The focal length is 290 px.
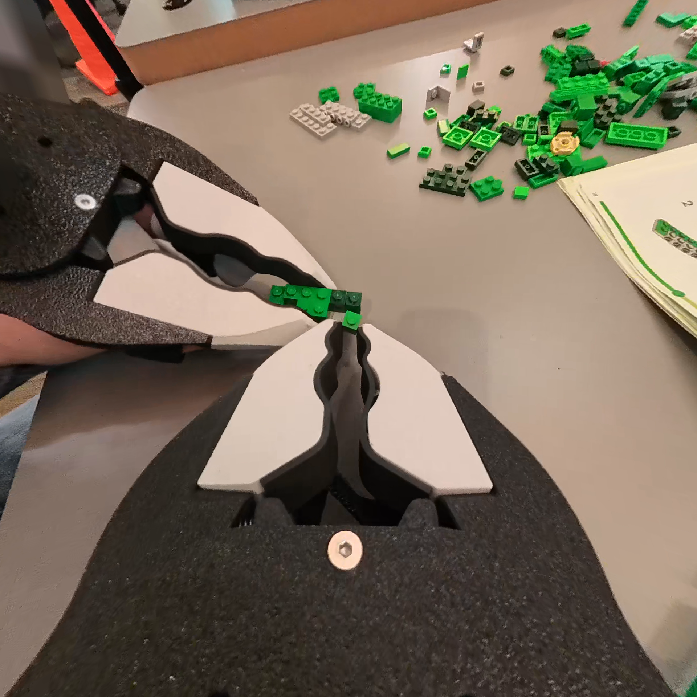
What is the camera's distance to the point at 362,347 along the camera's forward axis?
0.11m

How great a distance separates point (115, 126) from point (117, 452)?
15.7cm

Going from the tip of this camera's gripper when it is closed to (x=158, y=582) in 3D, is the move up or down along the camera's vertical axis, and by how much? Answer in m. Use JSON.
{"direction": "down", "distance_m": 0.046}

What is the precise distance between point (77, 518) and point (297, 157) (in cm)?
27.6

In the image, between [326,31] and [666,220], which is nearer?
[666,220]

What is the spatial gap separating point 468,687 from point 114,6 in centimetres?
397.6

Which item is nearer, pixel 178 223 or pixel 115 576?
pixel 115 576

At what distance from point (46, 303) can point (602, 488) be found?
0.735 feet

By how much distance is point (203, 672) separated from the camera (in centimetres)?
3.8

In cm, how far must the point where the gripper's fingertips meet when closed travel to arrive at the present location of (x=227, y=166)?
20.2

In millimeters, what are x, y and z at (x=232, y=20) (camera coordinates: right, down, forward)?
(-110, -312, 279)

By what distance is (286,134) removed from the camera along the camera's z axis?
0.25 meters

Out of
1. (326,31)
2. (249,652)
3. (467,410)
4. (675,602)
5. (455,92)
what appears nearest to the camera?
(249,652)

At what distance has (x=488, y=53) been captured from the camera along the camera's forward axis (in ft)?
0.84

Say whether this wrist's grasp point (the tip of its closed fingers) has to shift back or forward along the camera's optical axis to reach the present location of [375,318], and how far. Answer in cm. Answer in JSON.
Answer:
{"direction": "forward", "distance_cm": 2.9}

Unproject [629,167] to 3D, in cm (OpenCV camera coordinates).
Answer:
(18.0, -11.6, 18.7)

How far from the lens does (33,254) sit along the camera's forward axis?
9.5 centimetres

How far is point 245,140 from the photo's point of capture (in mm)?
254

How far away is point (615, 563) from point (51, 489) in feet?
0.88

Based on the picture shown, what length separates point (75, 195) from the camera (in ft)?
0.34

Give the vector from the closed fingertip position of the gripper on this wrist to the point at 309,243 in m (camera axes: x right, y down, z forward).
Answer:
(-0.027, -0.063, 0.058)

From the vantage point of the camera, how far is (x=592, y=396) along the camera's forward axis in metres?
0.14

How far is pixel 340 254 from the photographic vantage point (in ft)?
0.64

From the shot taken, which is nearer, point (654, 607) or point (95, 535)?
point (654, 607)

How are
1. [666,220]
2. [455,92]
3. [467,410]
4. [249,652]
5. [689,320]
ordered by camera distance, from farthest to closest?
[455,92]
[666,220]
[689,320]
[467,410]
[249,652]

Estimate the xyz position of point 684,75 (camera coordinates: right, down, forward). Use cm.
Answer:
(21.8, -17.7, 19.0)

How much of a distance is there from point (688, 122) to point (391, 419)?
300 millimetres
